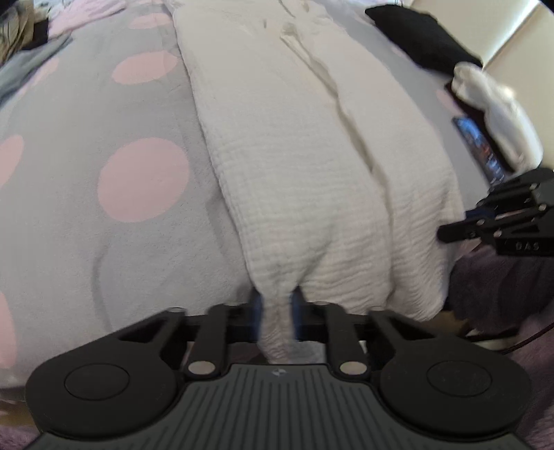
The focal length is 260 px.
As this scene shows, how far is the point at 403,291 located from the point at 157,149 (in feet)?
0.749

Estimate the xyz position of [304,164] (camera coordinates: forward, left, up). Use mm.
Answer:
(175, -18, 46)

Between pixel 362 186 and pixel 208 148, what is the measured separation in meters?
0.115

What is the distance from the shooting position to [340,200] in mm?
175

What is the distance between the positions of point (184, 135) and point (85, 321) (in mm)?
158

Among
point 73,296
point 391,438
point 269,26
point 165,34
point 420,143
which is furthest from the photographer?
point 269,26

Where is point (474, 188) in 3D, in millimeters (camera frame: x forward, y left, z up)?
(280, -272, 59)

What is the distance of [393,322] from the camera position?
3.37 inches

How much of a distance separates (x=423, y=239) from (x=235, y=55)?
0.244 meters

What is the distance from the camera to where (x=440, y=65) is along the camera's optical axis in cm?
40.3

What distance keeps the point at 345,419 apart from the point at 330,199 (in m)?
0.146

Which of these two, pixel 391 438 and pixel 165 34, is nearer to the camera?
pixel 391 438

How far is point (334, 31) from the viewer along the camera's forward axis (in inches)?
11.31

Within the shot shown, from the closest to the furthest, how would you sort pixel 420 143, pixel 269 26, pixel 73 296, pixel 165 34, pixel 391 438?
pixel 391 438 → pixel 73 296 → pixel 420 143 → pixel 165 34 → pixel 269 26

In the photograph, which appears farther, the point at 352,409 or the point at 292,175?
the point at 292,175

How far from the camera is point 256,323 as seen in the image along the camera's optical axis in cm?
10.3

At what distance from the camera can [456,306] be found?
0.289 metres

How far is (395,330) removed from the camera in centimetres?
7.7

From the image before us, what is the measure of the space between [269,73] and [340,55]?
129 mm

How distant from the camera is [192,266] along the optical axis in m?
0.158

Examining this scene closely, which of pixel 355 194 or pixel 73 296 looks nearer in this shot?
pixel 73 296

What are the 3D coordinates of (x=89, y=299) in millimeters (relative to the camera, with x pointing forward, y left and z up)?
(131, 122, -44)

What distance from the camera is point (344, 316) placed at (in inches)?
3.66
